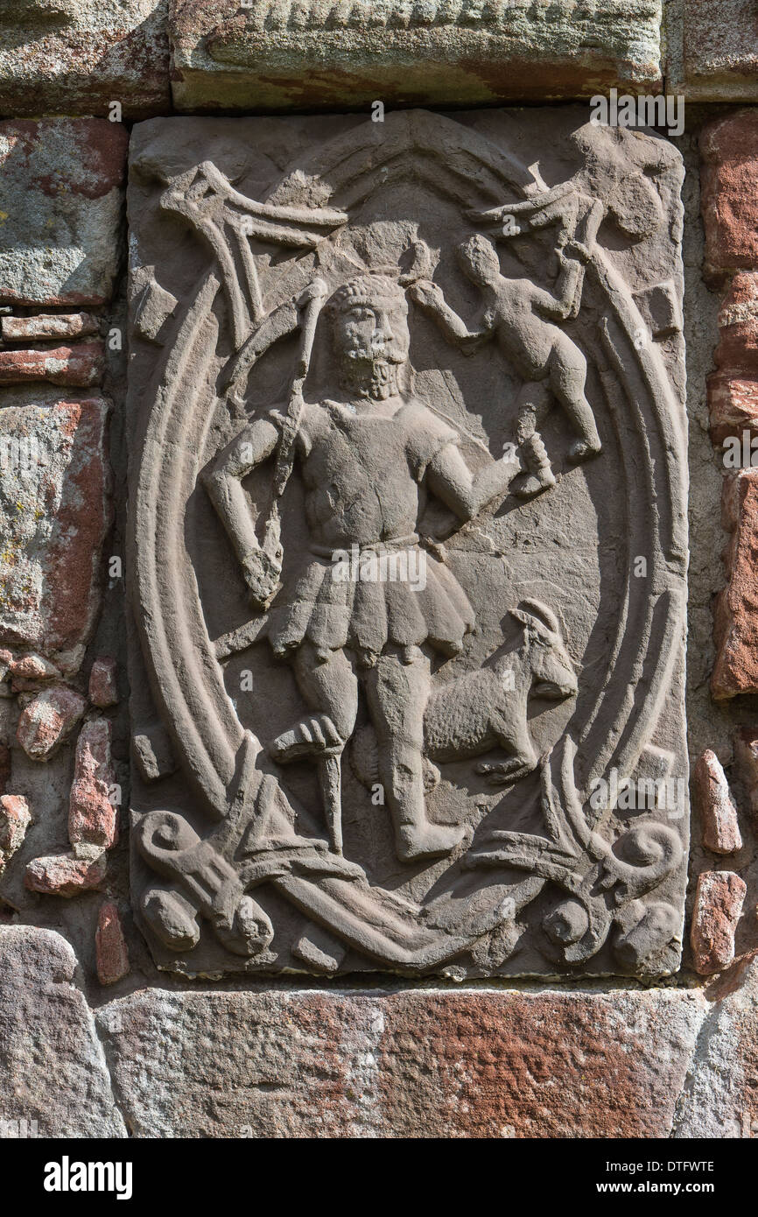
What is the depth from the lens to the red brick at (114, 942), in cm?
253.5
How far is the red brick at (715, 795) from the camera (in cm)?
259.2
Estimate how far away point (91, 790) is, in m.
2.576
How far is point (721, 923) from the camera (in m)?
2.562
